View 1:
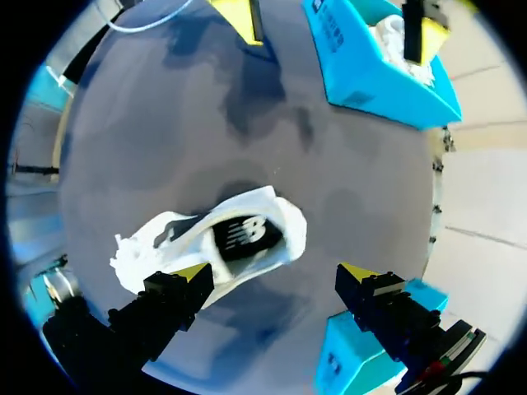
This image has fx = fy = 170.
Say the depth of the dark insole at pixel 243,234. roughly 20.5 centimeters
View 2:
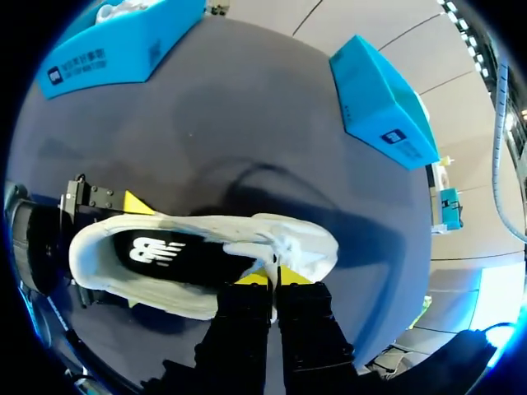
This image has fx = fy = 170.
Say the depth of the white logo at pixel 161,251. roughly 12.9 centimeters
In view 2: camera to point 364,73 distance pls roughly 26.7 centimeters
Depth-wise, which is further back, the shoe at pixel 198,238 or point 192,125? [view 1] point 192,125
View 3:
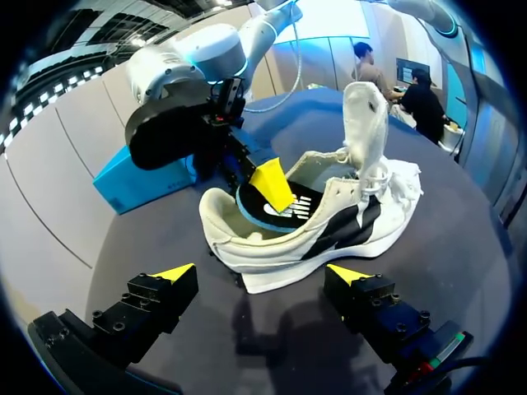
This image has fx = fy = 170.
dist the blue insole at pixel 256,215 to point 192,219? roughly 20.3 centimeters
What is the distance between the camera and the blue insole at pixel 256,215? roughly 14.5 centimeters
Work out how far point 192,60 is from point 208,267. roughly 29.7 centimeters
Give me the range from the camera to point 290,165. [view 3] roughly 33.9 centimeters
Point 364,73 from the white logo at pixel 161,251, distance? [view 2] roughly 46.9 centimeters
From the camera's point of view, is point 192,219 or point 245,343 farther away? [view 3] point 192,219
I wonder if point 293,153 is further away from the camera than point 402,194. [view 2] nope
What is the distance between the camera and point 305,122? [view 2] roughly 29.4 centimeters
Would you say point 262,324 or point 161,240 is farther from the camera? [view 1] point 262,324
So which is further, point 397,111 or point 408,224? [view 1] point 408,224
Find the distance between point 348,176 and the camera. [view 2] roughly 32.0 centimeters
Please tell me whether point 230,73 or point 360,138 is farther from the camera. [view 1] point 360,138
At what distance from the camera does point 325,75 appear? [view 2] roughly 35.9 centimeters
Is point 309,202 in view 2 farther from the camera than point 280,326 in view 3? yep
